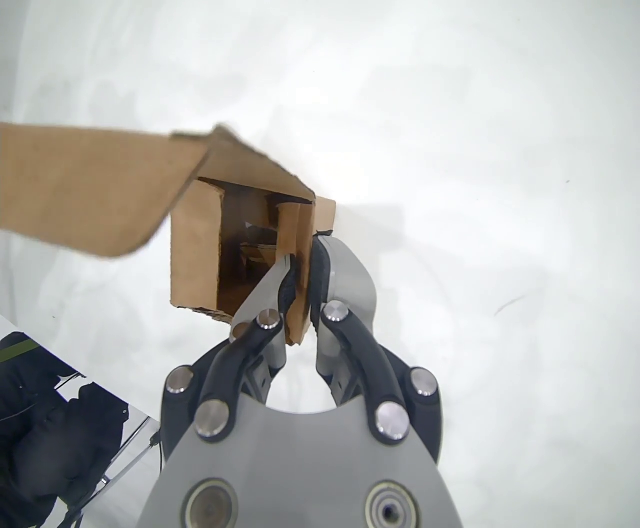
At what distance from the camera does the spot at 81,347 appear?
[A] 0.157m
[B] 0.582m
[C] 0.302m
[C] 0.302m
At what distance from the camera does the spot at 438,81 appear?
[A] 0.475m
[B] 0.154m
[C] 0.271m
[B] 0.154m
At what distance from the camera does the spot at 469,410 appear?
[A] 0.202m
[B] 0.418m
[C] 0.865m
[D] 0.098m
[A] 0.202m
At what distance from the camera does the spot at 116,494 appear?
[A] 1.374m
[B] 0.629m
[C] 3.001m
[A] 1.374m
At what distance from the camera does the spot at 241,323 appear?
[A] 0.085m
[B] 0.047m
[A] 0.085m
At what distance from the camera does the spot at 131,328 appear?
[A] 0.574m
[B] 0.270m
[B] 0.270m
